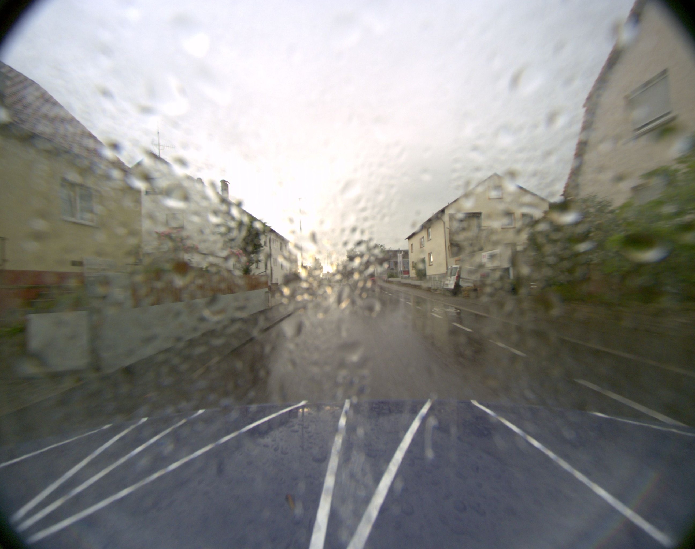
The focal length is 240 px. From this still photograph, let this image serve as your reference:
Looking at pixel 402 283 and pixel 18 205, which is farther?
pixel 402 283

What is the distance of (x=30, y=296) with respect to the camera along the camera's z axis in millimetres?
5750

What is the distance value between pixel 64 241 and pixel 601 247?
15334mm

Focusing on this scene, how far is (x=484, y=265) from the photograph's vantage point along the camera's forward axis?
53.6ft

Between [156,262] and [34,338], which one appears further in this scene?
[156,262]

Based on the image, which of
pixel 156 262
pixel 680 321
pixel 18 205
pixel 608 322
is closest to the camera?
pixel 680 321

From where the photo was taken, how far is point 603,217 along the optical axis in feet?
22.5

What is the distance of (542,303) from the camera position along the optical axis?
7718mm

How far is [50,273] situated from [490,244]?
26.7m

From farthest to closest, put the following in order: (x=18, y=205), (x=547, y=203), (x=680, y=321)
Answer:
1. (x=547, y=203)
2. (x=18, y=205)
3. (x=680, y=321)

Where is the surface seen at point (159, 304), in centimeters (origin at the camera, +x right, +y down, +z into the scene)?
(-398, 57, 513)

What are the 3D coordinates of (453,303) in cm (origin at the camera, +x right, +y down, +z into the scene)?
(518, 131, 1206)

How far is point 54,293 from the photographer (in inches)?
239

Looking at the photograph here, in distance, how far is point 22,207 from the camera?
654 cm

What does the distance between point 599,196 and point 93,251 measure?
17.2 metres

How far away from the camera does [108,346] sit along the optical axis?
13.2 feet

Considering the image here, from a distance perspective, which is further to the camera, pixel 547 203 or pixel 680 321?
pixel 547 203

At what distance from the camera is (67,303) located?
4995 millimetres

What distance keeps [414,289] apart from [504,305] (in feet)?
37.9

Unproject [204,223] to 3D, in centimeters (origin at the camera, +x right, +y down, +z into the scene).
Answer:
(-1117, -418, 1889)

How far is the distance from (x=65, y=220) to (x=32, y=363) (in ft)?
21.5

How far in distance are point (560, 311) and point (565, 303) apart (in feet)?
1.17

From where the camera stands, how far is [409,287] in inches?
951
